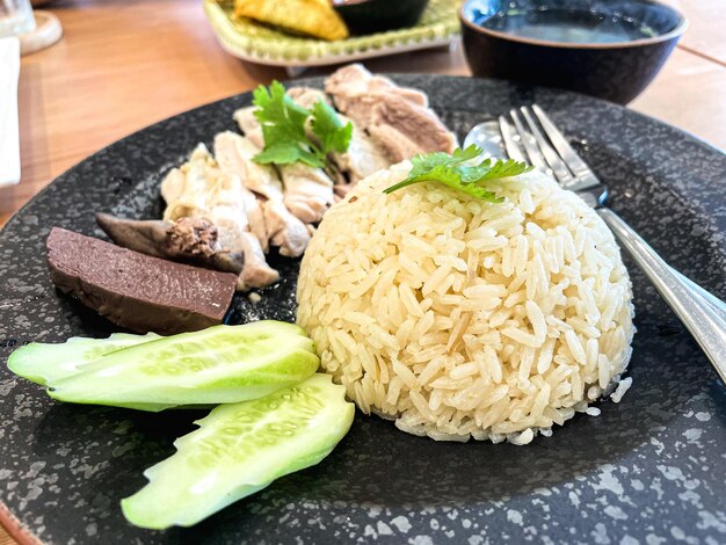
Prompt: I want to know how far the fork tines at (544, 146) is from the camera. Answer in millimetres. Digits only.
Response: 402

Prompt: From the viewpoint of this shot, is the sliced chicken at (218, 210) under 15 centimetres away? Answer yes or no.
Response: No

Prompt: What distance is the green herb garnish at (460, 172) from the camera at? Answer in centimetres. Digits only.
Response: 30.9

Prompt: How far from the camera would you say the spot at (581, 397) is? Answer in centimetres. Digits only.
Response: 30.0

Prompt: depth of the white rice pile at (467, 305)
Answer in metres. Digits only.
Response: 0.295

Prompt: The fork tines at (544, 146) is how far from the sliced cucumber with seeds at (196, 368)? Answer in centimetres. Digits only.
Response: 19.3

